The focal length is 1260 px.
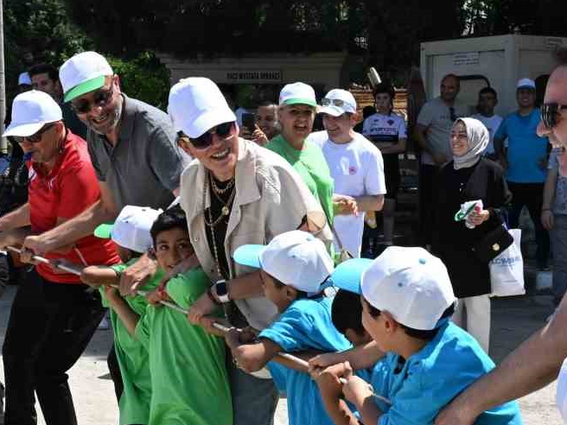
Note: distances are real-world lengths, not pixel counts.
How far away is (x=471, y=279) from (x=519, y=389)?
14.8ft

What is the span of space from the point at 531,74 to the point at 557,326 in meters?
12.2

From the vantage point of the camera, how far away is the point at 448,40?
16.3m

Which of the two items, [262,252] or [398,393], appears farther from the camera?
[262,252]

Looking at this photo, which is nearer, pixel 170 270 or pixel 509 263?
pixel 170 270

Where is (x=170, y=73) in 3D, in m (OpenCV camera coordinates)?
(-1.72, -2.10, 19.40)

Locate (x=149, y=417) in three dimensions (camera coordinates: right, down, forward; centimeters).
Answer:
(-51, 78, 473)

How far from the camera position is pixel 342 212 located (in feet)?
24.0

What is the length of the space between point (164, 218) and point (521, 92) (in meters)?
8.20

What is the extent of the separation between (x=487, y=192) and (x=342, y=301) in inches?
173

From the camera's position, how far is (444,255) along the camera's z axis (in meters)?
7.79

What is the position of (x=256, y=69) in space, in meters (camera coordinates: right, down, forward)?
(-0.41, -2.14, 19.16)

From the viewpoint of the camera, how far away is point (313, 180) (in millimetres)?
5344

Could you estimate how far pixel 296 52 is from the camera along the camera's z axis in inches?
777

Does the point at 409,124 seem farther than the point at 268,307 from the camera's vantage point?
Yes

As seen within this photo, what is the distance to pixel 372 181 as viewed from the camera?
8.91m

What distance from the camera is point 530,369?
9.91ft

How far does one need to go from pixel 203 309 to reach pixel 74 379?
4009mm

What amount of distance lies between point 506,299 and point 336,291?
7.61 meters

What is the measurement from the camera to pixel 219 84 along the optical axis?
61.2ft

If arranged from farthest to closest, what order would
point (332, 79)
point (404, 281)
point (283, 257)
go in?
point (332, 79) > point (283, 257) > point (404, 281)

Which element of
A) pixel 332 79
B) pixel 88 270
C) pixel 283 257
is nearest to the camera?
pixel 283 257

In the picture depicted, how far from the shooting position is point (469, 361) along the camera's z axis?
3.39 metres
